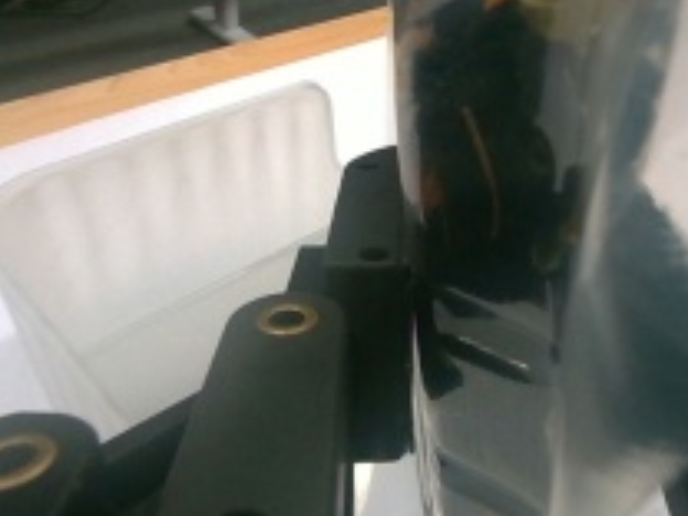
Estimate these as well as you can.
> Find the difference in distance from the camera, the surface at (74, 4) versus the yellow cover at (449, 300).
No yellow cover in this image
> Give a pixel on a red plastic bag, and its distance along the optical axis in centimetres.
Red plastic bag not found
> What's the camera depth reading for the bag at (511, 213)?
8.4 centimetres
